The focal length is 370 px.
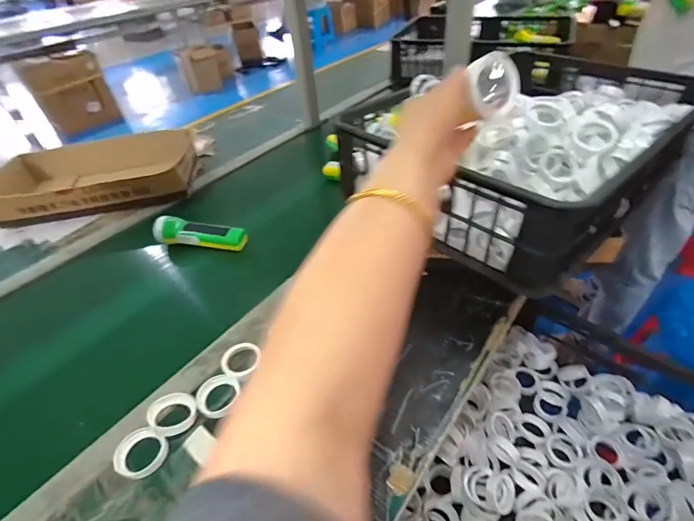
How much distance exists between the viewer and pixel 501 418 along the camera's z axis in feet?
2.10

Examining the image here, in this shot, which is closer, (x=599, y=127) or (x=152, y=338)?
(x=599, y=127)

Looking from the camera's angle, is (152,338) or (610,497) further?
(152,338)

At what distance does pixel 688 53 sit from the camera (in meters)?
0.73

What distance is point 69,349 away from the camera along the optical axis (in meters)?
0.67

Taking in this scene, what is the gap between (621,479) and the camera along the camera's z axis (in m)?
0.55

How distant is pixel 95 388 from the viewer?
0.66 m

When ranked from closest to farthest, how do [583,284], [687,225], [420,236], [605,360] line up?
1. [420,236]
2. [605,360]
3. [687,225]
4. [583,284]

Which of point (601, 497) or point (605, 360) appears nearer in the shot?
point (601, 497)

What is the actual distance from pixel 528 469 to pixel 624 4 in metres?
1.58

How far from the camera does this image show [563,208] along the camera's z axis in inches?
14.57

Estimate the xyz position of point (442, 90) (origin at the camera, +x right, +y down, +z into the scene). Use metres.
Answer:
(0.076, -0.133, 0.293)

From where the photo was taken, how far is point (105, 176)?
967mm

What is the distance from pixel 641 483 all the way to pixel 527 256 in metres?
0.44

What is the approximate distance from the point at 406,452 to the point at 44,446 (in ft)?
1.94

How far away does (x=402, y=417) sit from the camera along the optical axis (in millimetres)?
445

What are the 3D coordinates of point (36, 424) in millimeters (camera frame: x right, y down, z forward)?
(-501, 266, 606)

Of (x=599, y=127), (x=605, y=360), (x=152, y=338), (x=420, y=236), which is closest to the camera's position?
(x=420, y=236)

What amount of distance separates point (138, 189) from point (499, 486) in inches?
34.33

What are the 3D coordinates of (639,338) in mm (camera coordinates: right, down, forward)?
(812, 218, 999)

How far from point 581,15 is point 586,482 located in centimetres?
222.0

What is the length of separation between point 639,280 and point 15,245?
4.741 ft

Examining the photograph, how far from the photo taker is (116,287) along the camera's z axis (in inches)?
28.61
